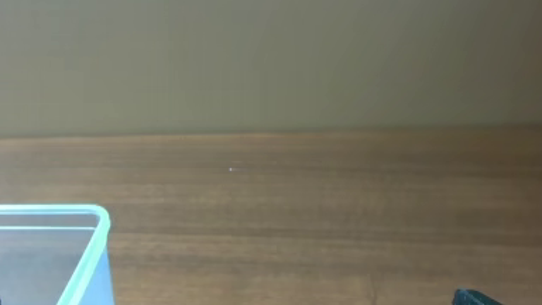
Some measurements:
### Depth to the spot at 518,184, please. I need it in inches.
~19.6 inches

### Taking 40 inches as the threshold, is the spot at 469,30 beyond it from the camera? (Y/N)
N

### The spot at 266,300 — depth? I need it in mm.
~353 millimeters

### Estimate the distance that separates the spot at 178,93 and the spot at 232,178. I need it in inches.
~6.7 inches

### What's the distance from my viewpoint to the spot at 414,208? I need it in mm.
~461 millimeters

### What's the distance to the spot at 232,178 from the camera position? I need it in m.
~0.520 meters

